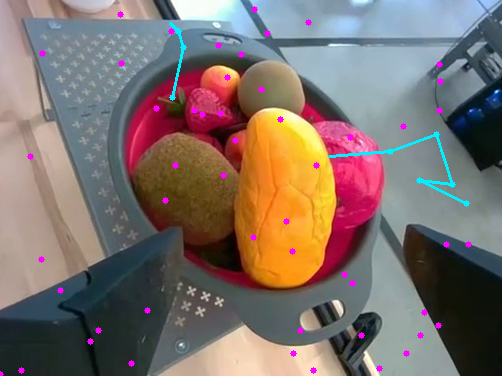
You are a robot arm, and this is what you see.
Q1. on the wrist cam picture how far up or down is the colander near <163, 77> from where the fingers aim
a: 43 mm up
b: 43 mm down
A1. a

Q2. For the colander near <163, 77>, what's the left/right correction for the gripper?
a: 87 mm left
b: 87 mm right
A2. a

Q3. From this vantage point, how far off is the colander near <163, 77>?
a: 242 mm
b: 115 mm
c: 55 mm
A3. a

